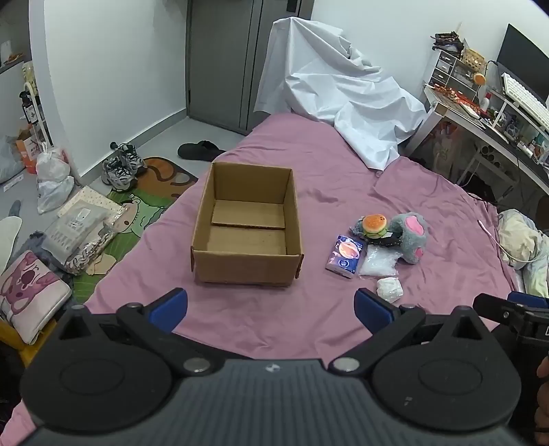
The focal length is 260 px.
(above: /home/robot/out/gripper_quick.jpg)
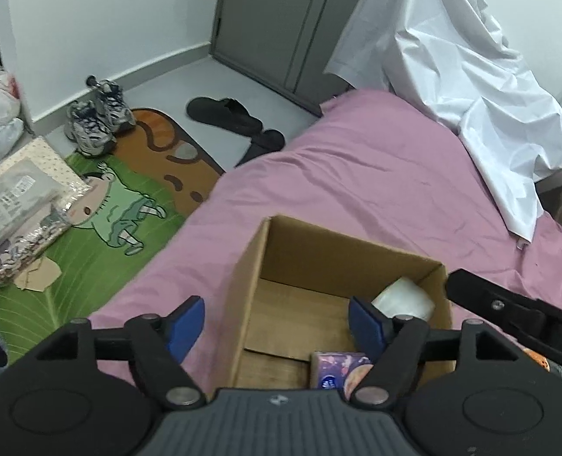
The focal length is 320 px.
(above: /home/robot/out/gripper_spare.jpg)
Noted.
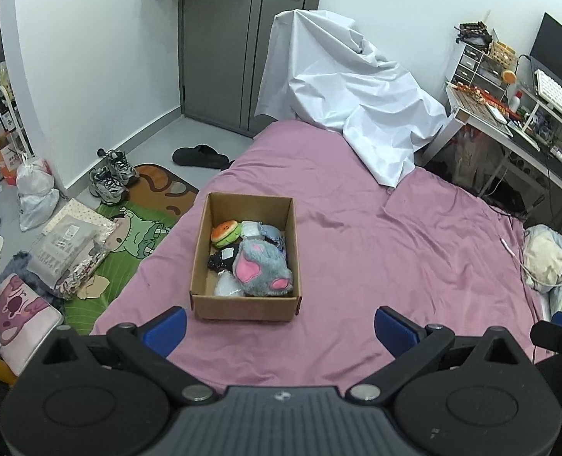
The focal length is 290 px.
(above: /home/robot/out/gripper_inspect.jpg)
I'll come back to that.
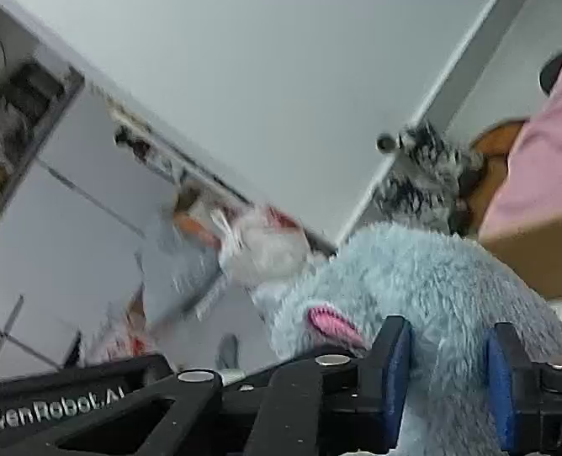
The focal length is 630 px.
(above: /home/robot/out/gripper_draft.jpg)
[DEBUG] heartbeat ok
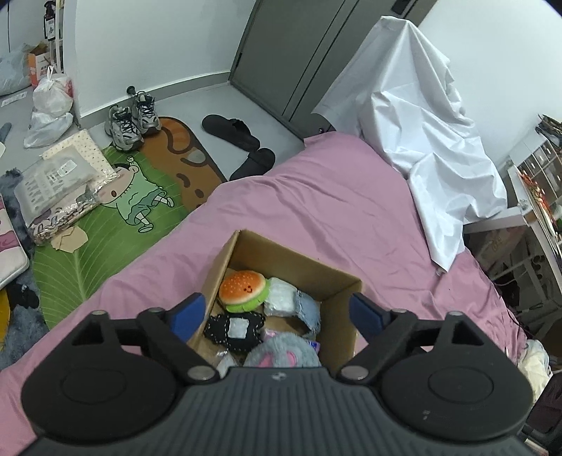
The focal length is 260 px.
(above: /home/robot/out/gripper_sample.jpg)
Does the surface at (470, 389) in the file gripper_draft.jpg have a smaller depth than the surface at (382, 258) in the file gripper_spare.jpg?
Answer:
yep
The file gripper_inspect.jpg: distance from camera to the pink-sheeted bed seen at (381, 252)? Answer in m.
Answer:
0.543 meters
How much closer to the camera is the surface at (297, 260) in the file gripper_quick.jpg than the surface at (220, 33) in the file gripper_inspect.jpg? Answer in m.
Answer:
0.853 meters
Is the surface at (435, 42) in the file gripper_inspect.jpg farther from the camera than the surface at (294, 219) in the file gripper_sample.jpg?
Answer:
yep
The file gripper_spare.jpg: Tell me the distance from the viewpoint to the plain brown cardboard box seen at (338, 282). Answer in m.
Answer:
0.275 meters
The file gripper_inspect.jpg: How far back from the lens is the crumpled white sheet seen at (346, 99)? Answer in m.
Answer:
0.854 meters
